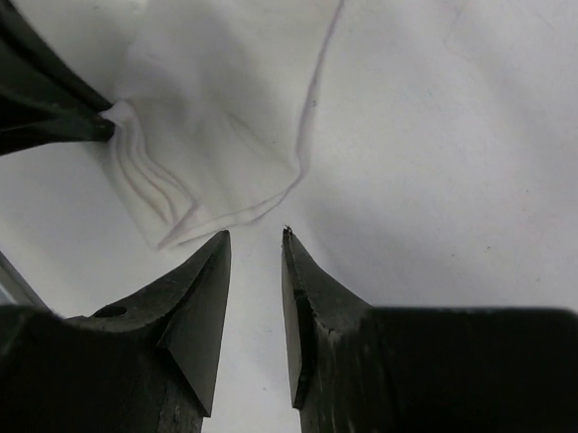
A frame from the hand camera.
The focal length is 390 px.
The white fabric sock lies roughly 3.6 inches from the fingertips.
